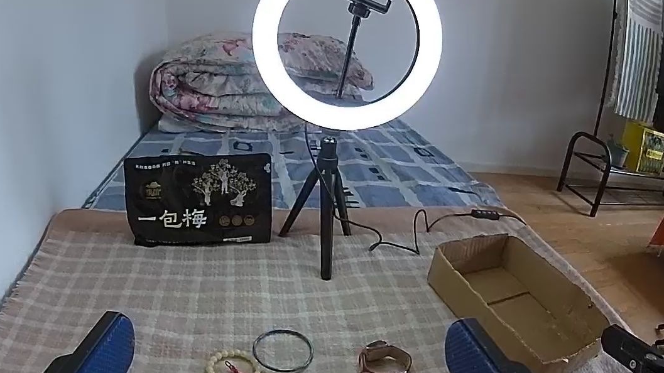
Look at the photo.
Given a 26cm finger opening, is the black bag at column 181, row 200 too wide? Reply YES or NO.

NO.

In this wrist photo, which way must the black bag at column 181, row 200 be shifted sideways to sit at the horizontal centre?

right

